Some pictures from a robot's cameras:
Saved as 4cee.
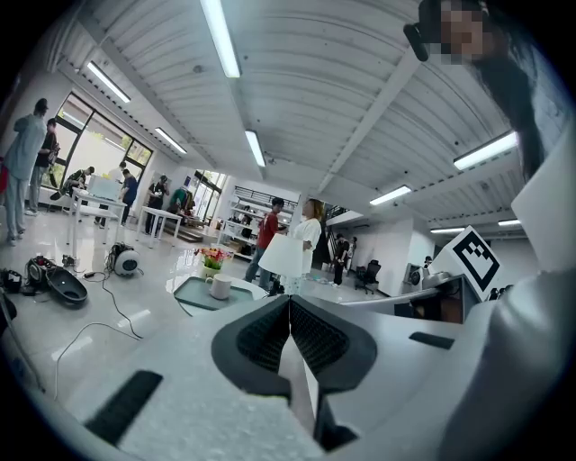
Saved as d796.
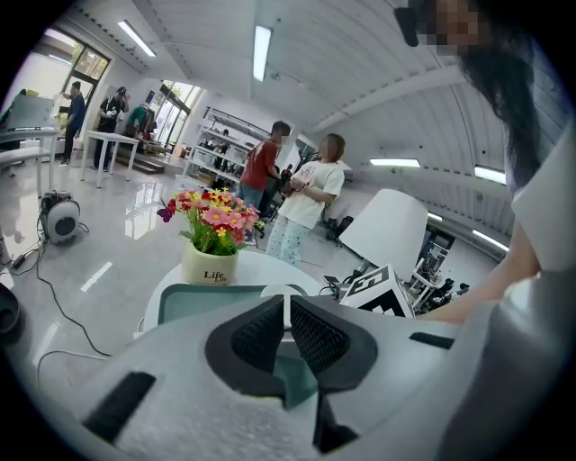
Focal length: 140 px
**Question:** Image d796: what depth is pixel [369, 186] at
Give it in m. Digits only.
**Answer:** 4.60

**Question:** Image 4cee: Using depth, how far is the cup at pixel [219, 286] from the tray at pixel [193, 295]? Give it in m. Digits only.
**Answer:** 0.12

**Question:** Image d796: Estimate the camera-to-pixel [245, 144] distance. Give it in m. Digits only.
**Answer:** 2.73

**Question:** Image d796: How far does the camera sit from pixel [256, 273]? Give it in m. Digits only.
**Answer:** 0.37

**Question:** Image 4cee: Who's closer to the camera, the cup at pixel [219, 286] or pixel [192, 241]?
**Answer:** cup at pixel [219, 286]

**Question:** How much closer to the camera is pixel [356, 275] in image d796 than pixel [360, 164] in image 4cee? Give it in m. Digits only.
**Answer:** 2.13

